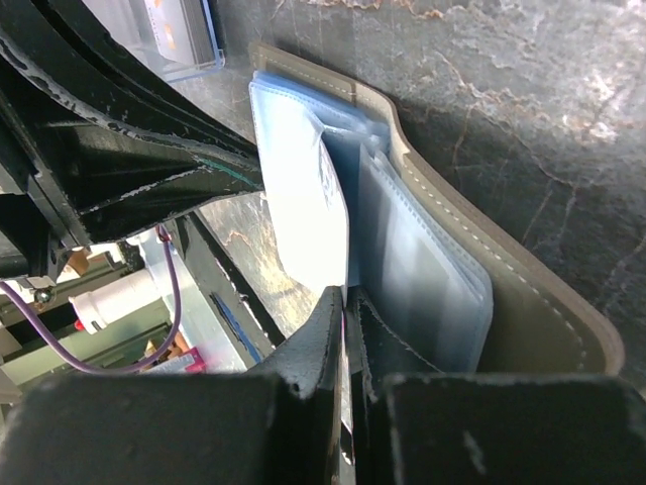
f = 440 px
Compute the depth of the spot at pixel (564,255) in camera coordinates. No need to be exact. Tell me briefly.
Around 91 mm.
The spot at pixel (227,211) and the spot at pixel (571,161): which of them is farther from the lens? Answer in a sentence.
That's the spot at pixel (227,211).
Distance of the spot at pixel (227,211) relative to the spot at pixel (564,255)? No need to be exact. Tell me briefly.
Straight line: 242 mm.
